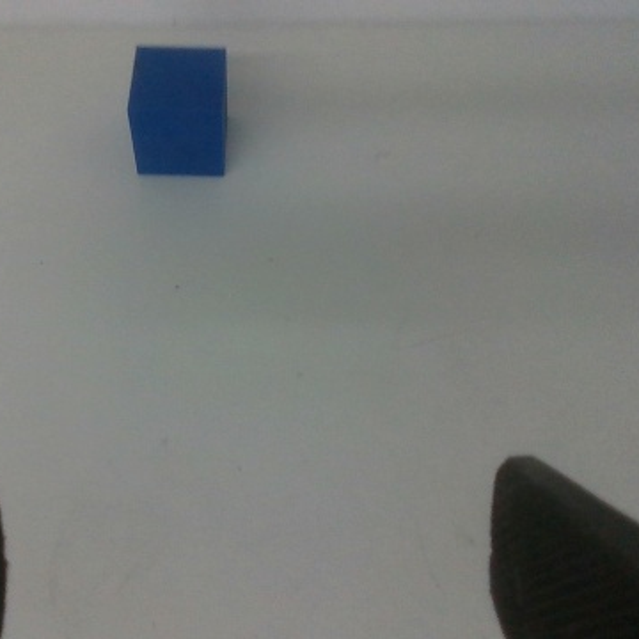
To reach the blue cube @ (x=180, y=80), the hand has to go left.
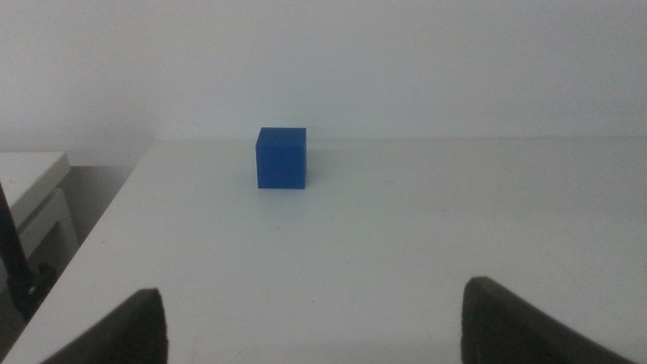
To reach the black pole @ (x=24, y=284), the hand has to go left.
